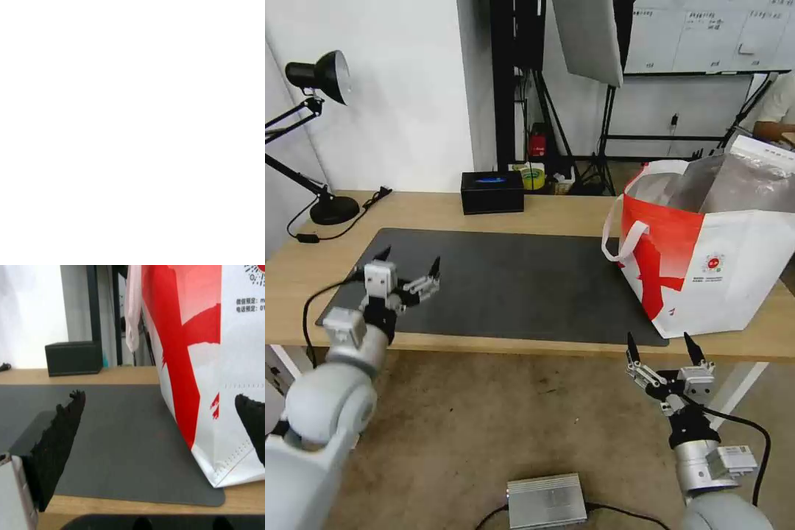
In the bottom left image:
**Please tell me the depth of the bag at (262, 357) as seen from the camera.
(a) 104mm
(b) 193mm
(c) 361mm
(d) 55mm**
(b)

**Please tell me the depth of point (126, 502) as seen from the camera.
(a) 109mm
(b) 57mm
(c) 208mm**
(c)

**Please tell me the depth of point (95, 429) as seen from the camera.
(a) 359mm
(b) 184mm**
(a)

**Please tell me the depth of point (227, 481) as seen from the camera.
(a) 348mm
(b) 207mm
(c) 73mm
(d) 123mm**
(b)

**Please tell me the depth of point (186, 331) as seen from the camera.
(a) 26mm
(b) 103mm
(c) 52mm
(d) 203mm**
(d)

